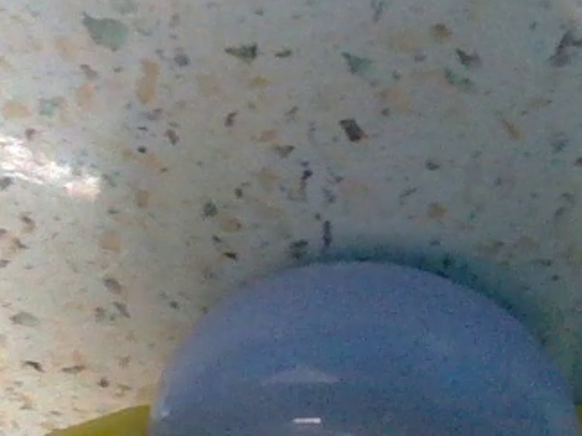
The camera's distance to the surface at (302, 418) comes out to 7.2 cm.
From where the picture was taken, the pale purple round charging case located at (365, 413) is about 7.0 cm away.
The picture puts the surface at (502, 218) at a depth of 7.6 cm.
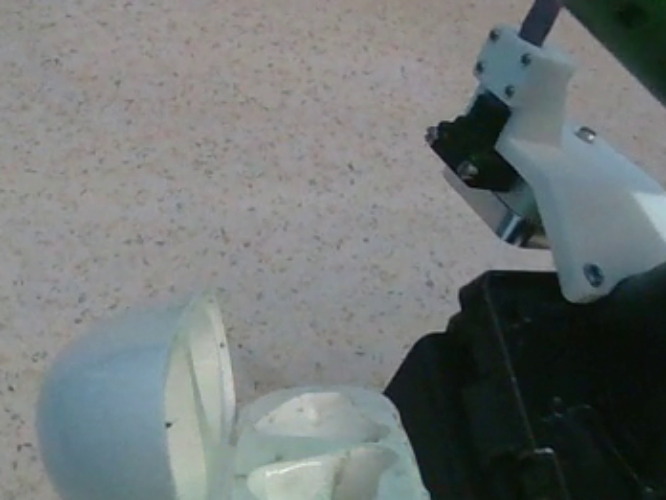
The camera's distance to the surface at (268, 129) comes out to 42.0 cm.
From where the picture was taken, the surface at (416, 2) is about 53.8 cm away.
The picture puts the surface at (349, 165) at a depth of 41.5 cm.
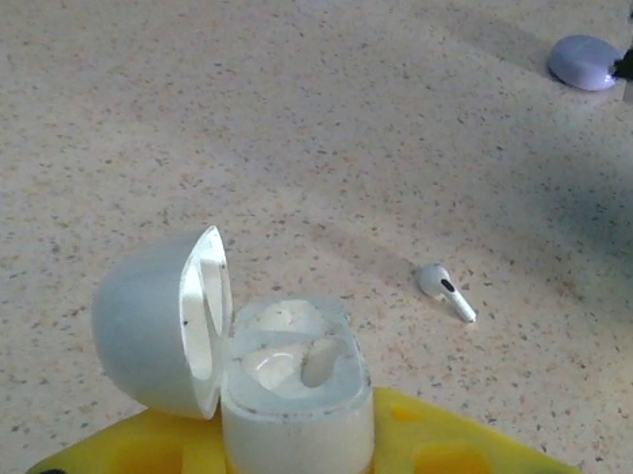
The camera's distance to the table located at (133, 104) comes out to 32.2 cm.
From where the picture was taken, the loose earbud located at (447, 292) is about 24.7 cm away.
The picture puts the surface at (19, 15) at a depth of 37.0 cm.
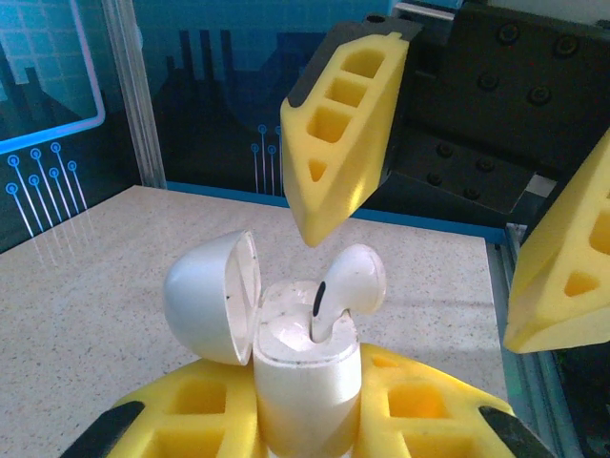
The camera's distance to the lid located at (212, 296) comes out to 6.4 cm.
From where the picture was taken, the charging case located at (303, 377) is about 6.0 cm away.
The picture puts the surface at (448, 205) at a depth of 66.1 cm.
